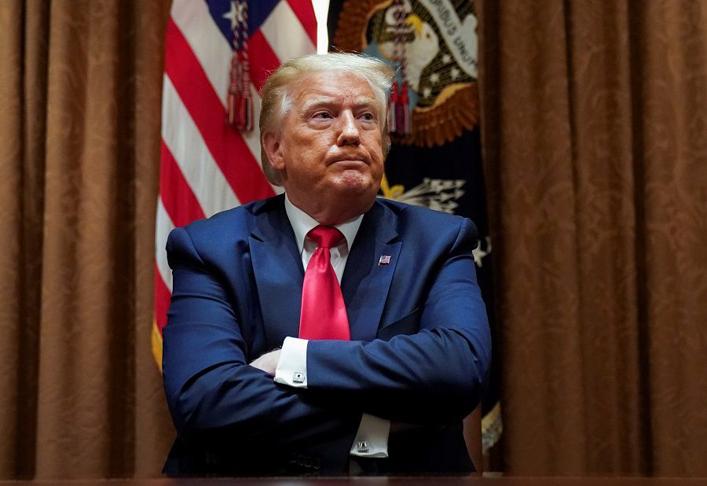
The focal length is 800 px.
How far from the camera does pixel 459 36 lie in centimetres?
298

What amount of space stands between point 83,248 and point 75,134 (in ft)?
1.34

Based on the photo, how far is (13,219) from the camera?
2779 mm

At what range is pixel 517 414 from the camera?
285cm

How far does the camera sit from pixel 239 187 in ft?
9.01

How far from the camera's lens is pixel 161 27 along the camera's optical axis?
2.97 metres

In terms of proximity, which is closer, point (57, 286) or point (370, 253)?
point (370, 253)

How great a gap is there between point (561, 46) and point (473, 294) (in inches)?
51.2

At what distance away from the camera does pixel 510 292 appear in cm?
289

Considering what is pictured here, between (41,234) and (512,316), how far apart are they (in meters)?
1.72

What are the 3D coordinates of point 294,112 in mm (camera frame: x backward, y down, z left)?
(-2207, -357, 163)

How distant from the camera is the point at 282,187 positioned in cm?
279

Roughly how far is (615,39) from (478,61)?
519mm

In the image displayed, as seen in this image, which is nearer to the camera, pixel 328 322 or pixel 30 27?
pixel 328 322

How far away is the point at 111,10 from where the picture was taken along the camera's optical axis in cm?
289

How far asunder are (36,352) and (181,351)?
3.97ft

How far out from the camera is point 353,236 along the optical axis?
220cm

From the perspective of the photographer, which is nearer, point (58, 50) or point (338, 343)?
point (338, 343)

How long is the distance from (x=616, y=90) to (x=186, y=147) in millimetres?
1583

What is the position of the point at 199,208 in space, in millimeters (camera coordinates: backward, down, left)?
(-2715, -118, 522)

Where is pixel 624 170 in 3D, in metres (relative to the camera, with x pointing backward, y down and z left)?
(-2.95, -0.27, -1.00)
